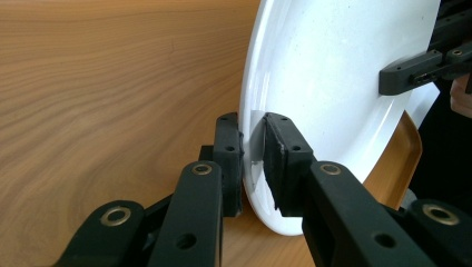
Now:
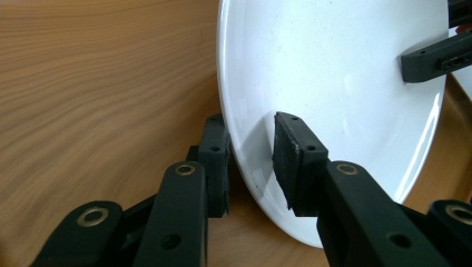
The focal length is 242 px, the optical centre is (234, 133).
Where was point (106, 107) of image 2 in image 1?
[81, 105]
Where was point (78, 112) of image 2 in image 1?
[54, 109]
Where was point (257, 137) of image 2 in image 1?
moved
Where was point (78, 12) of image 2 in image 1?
[55, 18]
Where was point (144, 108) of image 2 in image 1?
[118, 107]
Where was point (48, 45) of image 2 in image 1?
[25, 46]
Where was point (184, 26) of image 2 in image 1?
[156, 36]
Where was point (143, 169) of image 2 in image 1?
[116, 162]
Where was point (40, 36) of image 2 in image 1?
[17, 37]
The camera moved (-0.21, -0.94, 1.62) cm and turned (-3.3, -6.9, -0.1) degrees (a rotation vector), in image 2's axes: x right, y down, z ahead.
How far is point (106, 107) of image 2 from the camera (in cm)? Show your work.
Match in image 1: (81, 105)
Lens distortion: small
Without the rotation = (81, 105) rotated by (3.3, 6.9, 0.1) degrees = (118, 93)
Disparity in y = 93 - 107 = -14 px
Pixels from centre = 93 - 133 = -40 px
Depth = (focal length * move down - pixels from centre * move ahead) / disparity = (242 * (-0.94) - (-40) * 1.62) / (-14) = (-227.48 - (-64.8)) / (-14) = -162.68 / (-14) = 11.6 cm
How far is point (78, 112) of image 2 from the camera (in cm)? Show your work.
Match in image 1: (54, 109)
Lens distortion: small
Without the rotation = (54, 109) rotated by (3.3, 6.9, 0.1) degrees = (95, 97)
Disparity in x = 95 - 78 = 17 px
Pixels from centre = 95 - 234 = -139 px
Depth = (focal length * move right - pixels from centre * move ahead) / disparity = (242 * (-0.21) - (-139) * 1.62) / 17 = (-50.82 - (-225.18)) / 17 = 174.36 / 17 = 10.3 cm
